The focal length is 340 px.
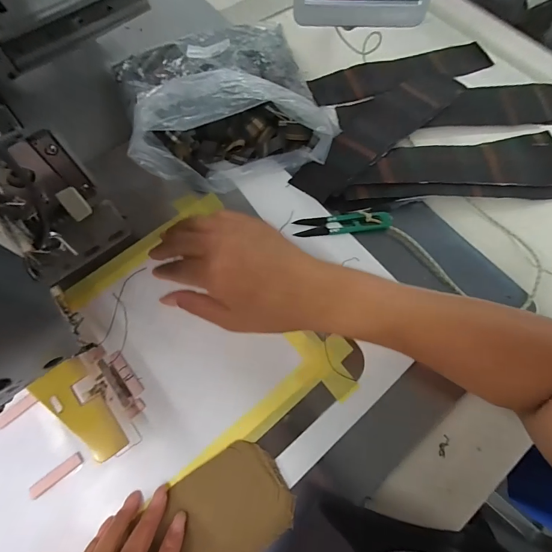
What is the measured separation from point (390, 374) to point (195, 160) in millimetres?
308

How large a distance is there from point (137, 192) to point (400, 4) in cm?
36.0

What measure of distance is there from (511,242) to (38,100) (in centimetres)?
61.6

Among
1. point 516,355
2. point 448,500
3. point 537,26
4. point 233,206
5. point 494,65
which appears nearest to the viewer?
point 516,355

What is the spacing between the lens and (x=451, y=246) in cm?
37.4

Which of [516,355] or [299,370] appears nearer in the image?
[516,355]

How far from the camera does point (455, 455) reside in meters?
0.300

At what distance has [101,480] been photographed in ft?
1.021

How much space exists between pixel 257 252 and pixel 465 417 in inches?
9.75

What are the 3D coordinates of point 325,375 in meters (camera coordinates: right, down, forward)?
(0.045, 0.092, 0.312)

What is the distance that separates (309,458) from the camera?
0.950ft

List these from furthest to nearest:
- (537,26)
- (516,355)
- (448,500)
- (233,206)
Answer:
(537,26), (233,206), (448,500), (516,355)

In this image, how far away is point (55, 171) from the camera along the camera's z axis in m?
0.289

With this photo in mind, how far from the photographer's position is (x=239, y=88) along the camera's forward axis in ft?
1.025

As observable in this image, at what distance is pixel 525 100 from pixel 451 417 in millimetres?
426

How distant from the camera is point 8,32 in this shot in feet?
1.286

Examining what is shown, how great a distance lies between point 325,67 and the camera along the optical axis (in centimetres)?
56.8

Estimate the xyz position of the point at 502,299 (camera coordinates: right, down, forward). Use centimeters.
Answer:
(22.8, 2.4, 34.1)

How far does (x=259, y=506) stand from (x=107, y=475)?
0.149 meters

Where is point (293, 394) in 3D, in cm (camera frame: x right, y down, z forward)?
(1.6, 10.8, 30.7)

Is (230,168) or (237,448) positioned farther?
(230,168)

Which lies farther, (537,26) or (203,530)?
(537,26)

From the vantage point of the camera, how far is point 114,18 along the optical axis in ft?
1.447
